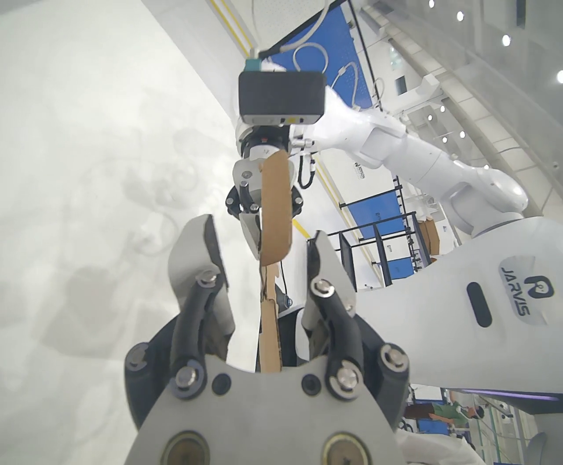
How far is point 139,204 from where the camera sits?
303mm

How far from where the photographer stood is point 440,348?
13.46 inches

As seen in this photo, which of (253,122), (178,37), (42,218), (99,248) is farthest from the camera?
(178,37)

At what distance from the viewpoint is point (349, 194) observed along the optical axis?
3.885m

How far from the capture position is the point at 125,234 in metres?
0.277

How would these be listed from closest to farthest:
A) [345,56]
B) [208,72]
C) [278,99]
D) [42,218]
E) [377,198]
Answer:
[278,99]
[42,218]
[208,72]
[345,56]
[377,198]

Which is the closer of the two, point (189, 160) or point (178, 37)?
point (189, 160)

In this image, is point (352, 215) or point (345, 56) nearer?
point (345, 56)

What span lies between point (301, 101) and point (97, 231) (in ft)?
0.885

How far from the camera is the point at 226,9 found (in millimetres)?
2077

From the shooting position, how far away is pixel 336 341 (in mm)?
69

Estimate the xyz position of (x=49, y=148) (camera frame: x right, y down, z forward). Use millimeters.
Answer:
(-252, -101, 222)

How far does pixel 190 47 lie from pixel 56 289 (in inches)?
80.46

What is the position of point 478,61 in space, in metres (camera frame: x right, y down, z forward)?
(3.858, -3.216, 3.392)

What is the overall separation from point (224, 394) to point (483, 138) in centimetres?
569.0

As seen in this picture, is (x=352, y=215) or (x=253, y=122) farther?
(x=352, y=215)

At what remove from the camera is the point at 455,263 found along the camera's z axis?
363mm

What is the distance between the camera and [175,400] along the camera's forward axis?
0.176 ft

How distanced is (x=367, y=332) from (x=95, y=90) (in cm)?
42.7

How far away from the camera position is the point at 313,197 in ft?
9.864

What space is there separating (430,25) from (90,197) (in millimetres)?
7022

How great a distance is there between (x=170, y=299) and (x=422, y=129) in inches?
245.26

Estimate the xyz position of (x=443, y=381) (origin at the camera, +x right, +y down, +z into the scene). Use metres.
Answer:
(0.309, 0.258, 0.347)
